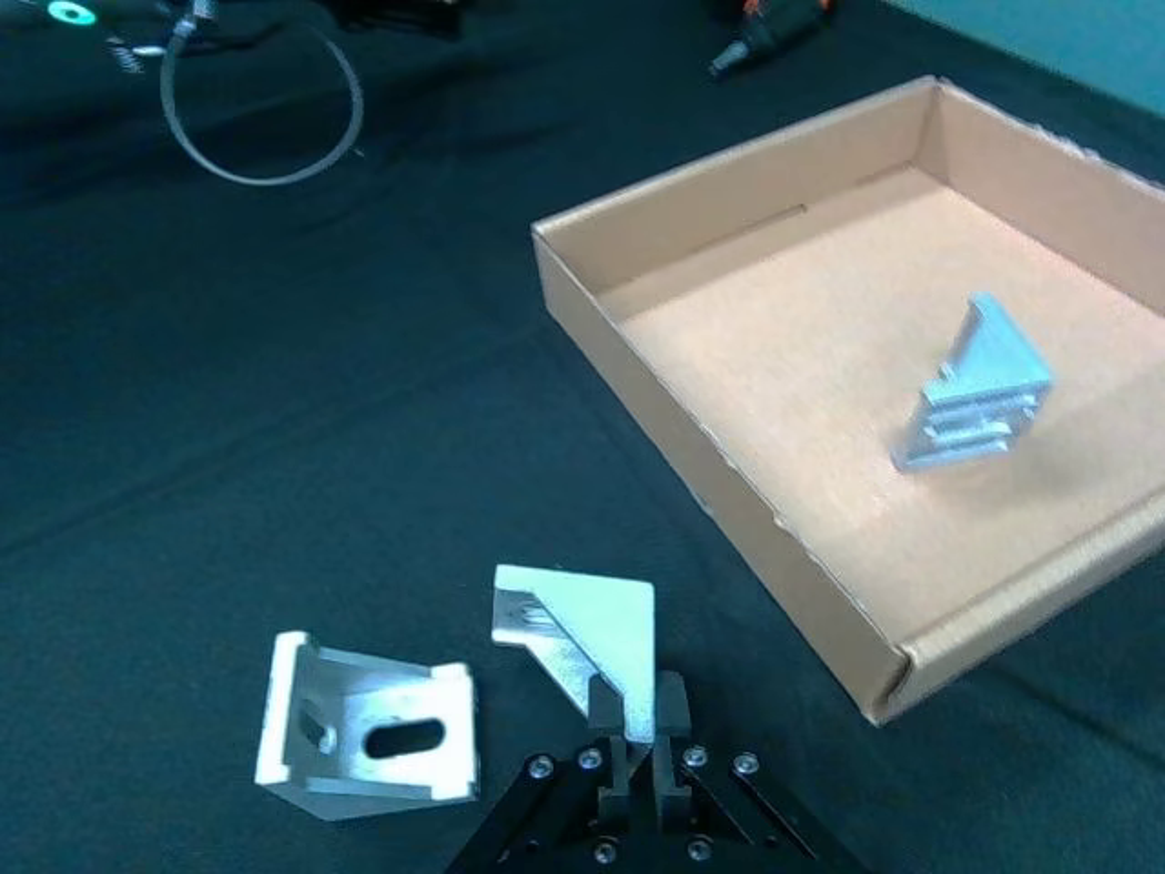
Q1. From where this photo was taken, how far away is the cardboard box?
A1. 29.0 cm

